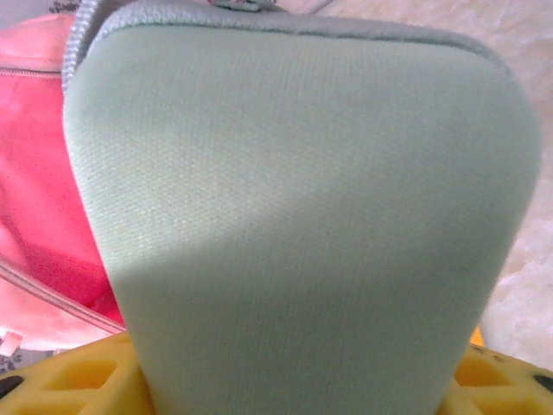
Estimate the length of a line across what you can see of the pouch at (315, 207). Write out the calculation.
Real size ≈ 6.9 cm
Edges: (85, 207), (525, 207)
Apparent size = 525 - 85 = 440 px
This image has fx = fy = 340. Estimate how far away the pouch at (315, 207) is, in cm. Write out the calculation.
Distance = focal length * real size / apparent size = 340 * 6.9 / 440 = 5.3 cm
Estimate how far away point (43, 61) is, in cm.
21.4
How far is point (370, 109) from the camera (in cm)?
4.9
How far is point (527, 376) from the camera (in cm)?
6.2
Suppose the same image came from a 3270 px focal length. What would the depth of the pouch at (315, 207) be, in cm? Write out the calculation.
Distance = focal length * real size / apparent size = 3270 * 6.9 / 440 = 51.3 cm
